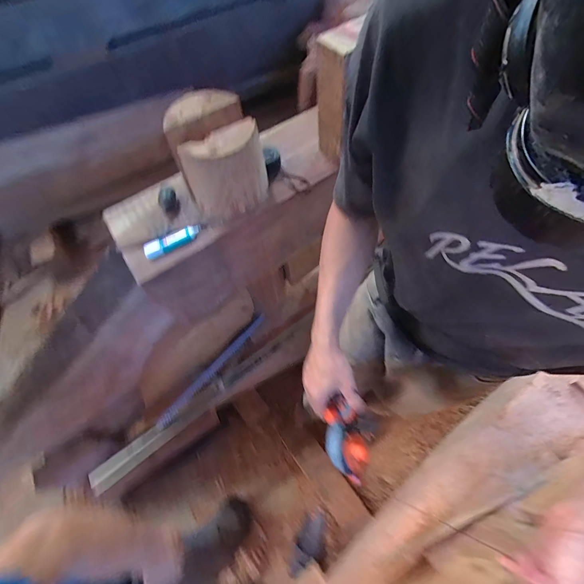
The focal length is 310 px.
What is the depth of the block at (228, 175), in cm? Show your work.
Opposite edges: (212, 132), (246, 211)
Physical size ≈ 17.7 cm
Apparent size = √((246 - 212)² + (211 - 132)²) = 86 px
Depth = focal length × physical size / apparent size = 310 × 17.7 / 86 = 63.8 cm
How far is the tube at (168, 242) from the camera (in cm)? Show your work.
Opposite edges: (144, 253), (201, 227)
Physical size ≈ 13.2 cm
Apparent size = √((201 - 144)² + (253 - 227)²) = 63 px
Depth = focal length × physical size / apparent size = 310 × 13.2 / 63 = 65.0 cm
